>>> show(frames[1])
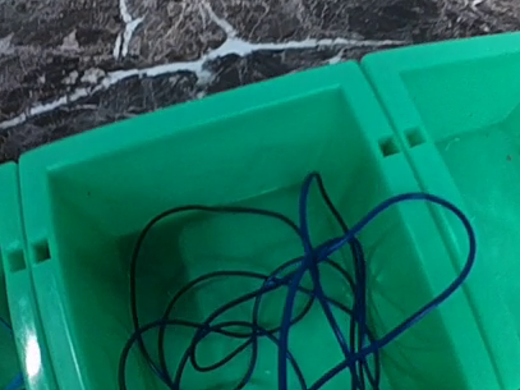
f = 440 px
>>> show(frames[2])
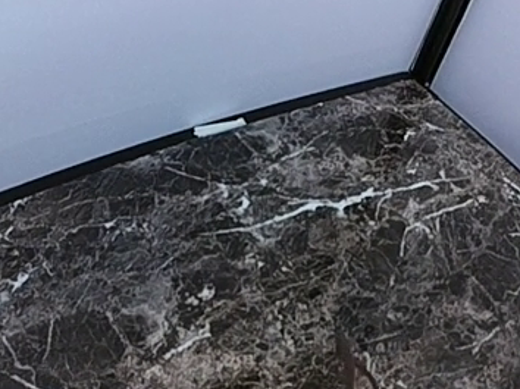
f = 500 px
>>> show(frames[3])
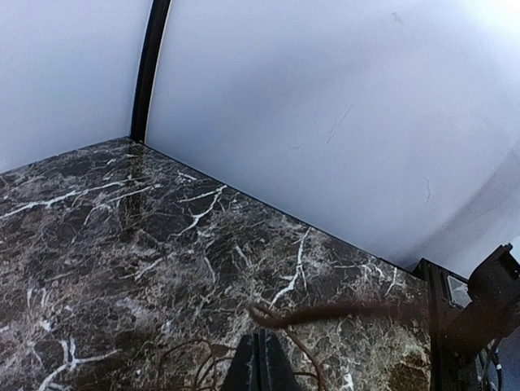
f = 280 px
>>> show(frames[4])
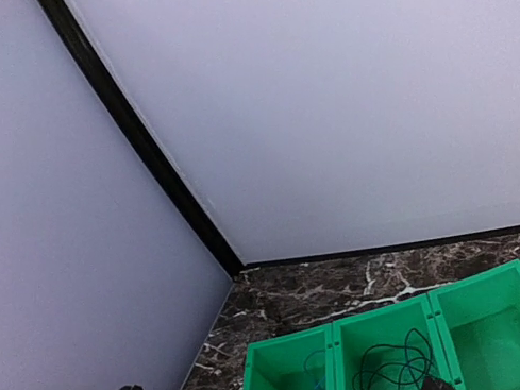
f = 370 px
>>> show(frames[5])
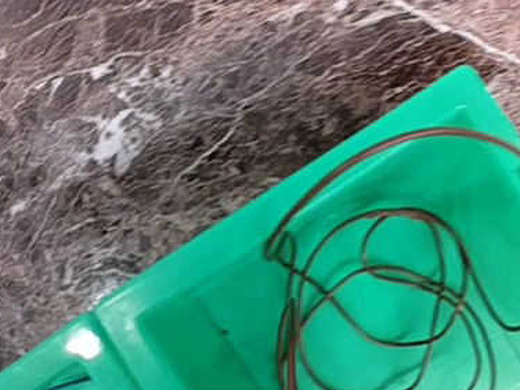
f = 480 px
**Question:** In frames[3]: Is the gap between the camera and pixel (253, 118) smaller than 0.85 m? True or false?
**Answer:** True.

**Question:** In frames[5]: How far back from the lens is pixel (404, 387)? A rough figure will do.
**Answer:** 0.18 m.

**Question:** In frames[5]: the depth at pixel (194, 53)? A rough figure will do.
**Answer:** 0.20 m.

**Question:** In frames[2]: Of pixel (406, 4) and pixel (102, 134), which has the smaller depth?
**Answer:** Pixel (102, 134).

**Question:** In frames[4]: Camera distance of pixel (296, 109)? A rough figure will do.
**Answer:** 0.52 m.

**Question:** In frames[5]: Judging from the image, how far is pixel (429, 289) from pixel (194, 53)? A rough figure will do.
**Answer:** 0.14 m.

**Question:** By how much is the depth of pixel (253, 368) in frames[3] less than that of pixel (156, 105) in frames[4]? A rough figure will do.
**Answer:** 0.54 m.

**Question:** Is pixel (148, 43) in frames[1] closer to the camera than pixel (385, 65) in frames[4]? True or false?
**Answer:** True.

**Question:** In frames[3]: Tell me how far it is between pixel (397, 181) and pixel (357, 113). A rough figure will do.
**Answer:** 0.14 m.

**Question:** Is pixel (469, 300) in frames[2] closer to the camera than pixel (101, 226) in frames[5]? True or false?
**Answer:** False.

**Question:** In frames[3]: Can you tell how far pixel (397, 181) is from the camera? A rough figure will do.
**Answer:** 0.46 m.

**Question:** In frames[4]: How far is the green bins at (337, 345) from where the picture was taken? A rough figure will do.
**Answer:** 0.39 m.

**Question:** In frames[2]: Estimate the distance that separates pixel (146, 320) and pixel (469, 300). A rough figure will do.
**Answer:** 0.30 m.

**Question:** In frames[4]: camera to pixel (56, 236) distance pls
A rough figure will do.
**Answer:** 0.49 m.

